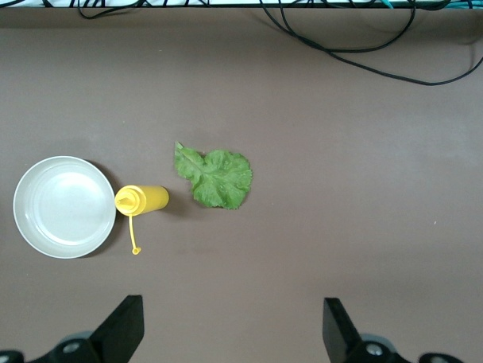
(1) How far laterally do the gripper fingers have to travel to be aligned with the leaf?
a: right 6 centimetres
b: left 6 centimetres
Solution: b: left 6 centimetres
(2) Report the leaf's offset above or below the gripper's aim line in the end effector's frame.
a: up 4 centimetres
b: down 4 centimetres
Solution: a: up 4 centimetres
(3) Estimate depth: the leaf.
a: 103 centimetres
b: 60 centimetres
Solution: b: 60 centimetres
